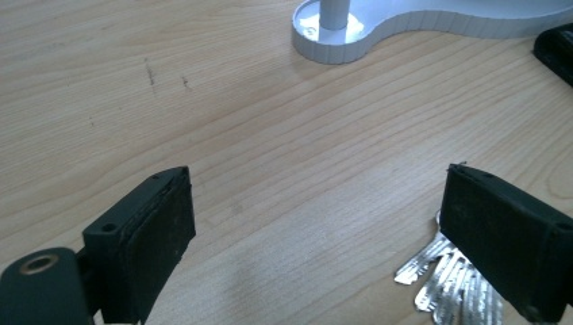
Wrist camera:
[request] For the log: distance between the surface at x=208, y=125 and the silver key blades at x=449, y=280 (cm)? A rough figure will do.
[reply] approx 15 centimeters
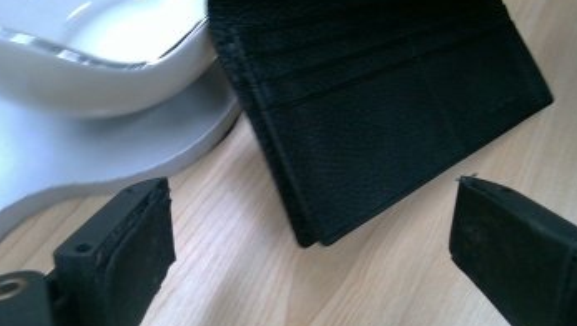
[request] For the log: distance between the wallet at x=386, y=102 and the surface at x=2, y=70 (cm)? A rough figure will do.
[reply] approx 15 centimeters
